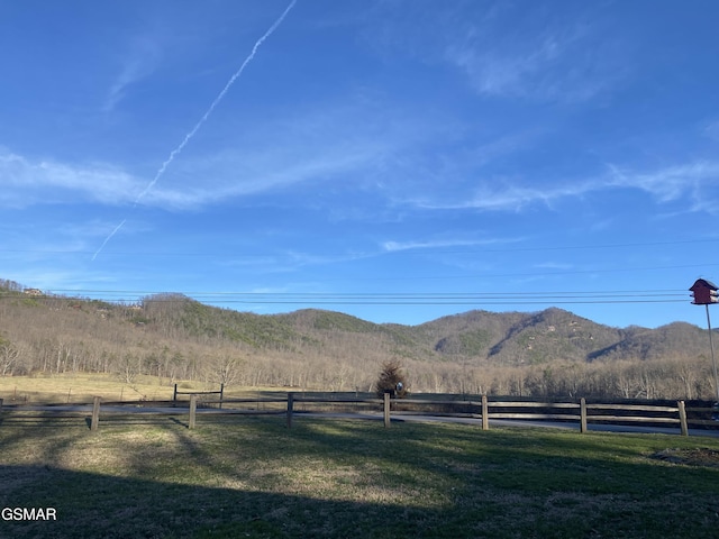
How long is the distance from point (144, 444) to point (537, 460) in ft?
33.8

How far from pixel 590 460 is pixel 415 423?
9.45 metres

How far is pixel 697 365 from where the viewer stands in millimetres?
70438

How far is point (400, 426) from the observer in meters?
18.6

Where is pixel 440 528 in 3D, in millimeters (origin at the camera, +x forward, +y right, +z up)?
(6270, 1058, -3365)

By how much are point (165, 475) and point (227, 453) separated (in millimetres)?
2476

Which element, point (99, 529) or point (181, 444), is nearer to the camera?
point (99, 529)

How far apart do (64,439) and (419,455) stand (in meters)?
10.5

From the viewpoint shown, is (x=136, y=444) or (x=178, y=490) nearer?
(x=178, y=490)

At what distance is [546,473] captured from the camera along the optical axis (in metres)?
9.48

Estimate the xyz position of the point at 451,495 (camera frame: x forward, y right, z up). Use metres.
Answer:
(7.87, 1.49, -3.69)

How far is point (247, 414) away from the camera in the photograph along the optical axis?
63.6ft

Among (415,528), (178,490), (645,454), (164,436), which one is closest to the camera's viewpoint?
(415,528)

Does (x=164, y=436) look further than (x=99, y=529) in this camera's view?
Yes

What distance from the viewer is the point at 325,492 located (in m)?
8.25

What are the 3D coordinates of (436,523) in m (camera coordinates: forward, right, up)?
(6.46, 1.03, -3.41)

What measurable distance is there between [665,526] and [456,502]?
2.75m

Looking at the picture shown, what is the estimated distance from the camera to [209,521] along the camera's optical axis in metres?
6.69

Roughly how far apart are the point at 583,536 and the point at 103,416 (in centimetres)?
2001

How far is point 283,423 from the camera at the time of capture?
18734 millimetres

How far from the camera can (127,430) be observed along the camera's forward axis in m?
15.9

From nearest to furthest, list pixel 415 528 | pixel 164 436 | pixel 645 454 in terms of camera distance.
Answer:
pixel 415 528 → pixel 645 454 → pixel 164 436

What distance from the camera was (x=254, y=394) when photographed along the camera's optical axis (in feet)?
179
